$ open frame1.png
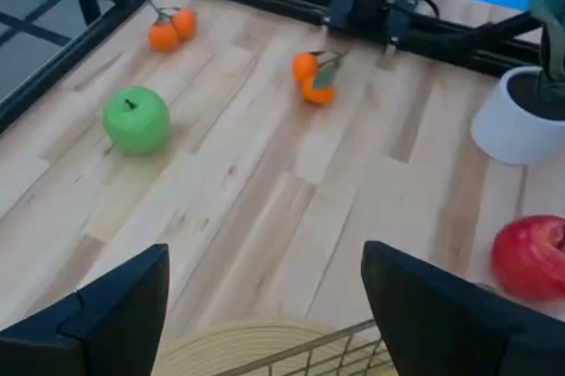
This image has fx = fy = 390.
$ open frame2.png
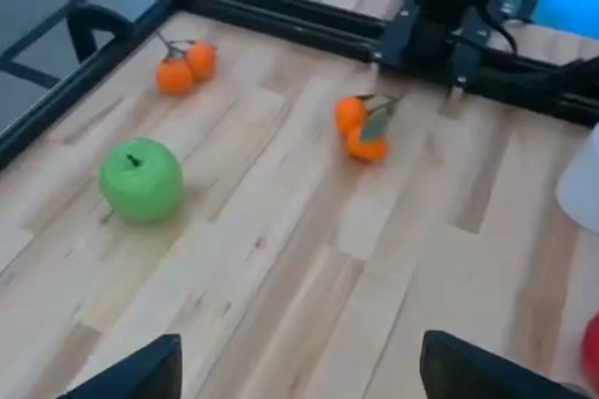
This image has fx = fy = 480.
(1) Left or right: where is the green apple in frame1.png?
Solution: left
